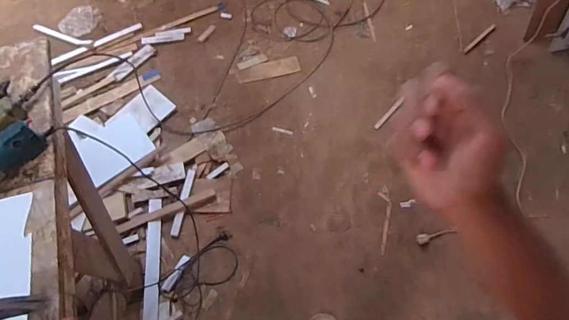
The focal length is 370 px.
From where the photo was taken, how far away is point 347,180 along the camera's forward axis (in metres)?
1.663

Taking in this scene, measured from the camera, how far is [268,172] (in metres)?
1.656

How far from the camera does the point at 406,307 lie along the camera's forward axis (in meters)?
1.403

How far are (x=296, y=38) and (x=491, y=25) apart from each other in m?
1.041

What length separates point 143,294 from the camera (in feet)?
4.485

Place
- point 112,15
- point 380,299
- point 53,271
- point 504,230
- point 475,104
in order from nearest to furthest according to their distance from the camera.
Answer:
point 475,104 < point 504,230 < point 53,271 < point 380,299 < point 112,15

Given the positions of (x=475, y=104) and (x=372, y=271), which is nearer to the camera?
(x=475, y=104)

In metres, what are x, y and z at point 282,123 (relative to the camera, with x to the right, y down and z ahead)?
(-0.012, -0.176, 1.782)

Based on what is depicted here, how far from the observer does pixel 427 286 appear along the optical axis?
56.04 inches

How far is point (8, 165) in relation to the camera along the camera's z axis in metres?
0.787

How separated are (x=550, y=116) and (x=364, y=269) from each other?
3.652 ft

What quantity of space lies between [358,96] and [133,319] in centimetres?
137.1

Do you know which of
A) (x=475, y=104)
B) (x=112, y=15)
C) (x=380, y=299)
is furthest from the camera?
(x=112, y=15)

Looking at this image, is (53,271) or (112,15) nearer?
(53,271)

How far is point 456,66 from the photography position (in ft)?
6.359

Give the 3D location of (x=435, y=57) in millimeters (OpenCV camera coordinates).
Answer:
(774, -530, 1910)

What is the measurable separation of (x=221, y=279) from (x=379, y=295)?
61.6cm

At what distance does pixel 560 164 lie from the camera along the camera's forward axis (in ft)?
5.282

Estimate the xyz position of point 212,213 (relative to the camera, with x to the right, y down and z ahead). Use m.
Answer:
(-0.304, 0.225, 1.564)

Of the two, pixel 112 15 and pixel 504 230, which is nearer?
pixel 504 230

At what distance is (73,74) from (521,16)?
2353 millimetres

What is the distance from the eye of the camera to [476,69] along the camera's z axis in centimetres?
192.6

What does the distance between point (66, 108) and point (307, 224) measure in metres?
1.261
